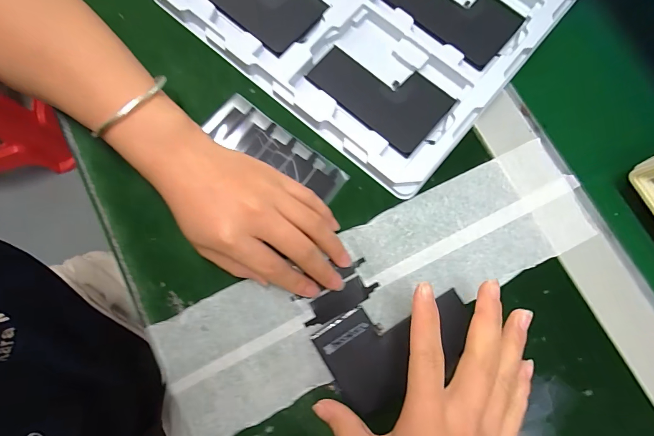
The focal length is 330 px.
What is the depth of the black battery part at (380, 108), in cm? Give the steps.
Endpoints: (329, 51), (431, 131)
Actual span ≈ 10.6 cm
Apparent span = √((431 − 329)² + (131 − 51)²) = 130 px
Distance = focal length × actual span ÷ apparent span = 330 × 10.6 ÷ 130 = 26.9 cm
